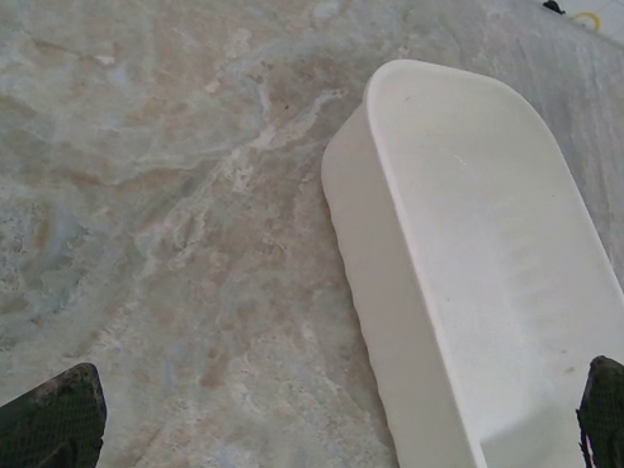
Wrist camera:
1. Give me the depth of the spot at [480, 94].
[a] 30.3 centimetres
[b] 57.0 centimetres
a
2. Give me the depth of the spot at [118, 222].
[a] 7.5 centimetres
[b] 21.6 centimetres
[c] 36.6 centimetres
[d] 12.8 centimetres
b
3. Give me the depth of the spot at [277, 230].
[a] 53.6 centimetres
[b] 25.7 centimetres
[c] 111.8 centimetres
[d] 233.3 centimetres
b
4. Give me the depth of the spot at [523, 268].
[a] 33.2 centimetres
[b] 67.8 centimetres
a
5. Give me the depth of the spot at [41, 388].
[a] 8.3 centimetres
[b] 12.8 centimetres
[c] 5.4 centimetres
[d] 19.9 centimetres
a
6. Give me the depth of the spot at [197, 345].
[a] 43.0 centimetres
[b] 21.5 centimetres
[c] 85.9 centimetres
b
